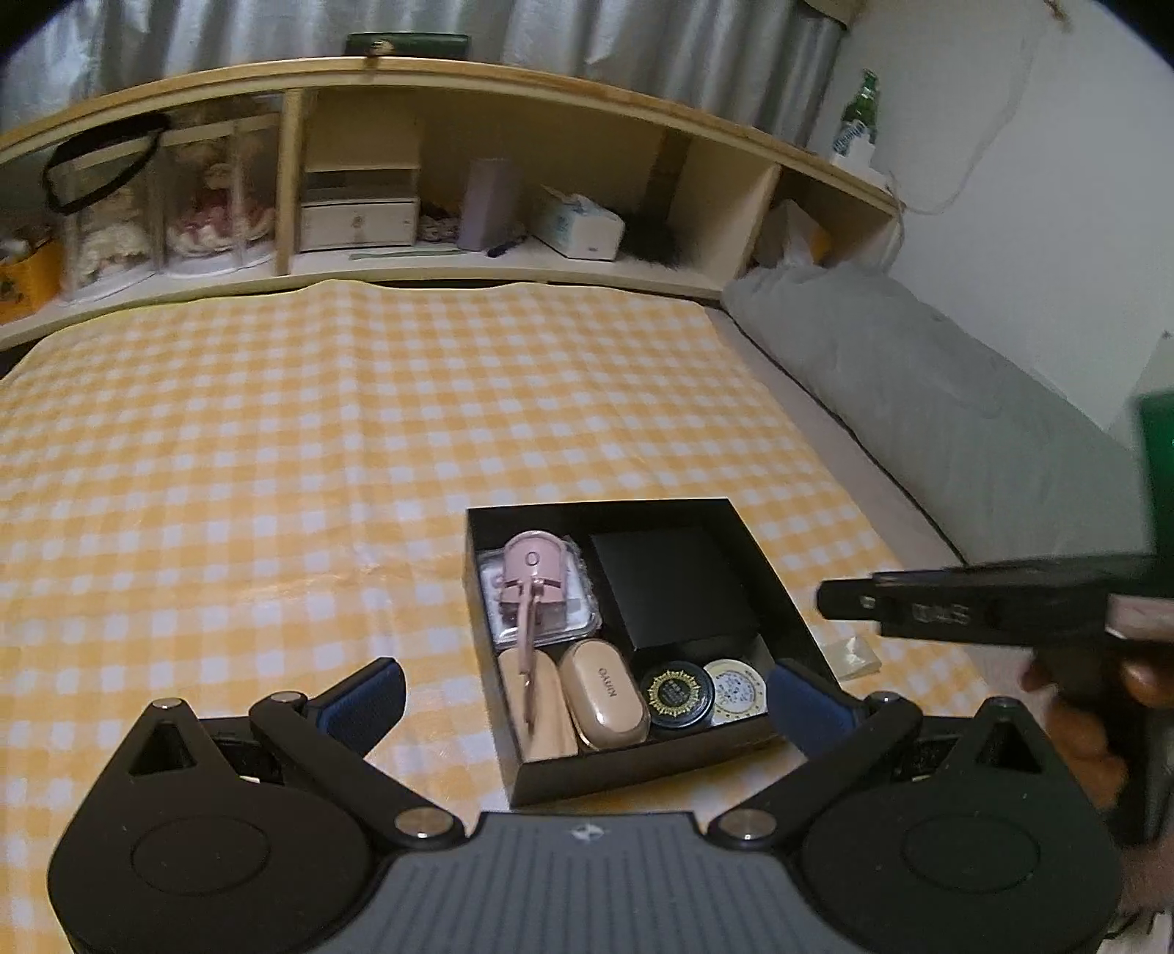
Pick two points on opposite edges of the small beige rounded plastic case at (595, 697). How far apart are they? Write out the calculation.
True size: about 4.0 cm
Edge pixels: (569, 709), (633, 681)
Size in pixels = sqrt((633 - 569)^2 + (709 - 681)^2) = 70 px
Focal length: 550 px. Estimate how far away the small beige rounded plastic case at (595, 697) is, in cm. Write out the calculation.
Distance = focal length * true size / size in pixels = 550 * 4.0 / 70 = 31.4 cm
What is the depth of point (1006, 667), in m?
0.44
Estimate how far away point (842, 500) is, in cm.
55.4
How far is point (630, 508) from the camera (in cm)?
38.2
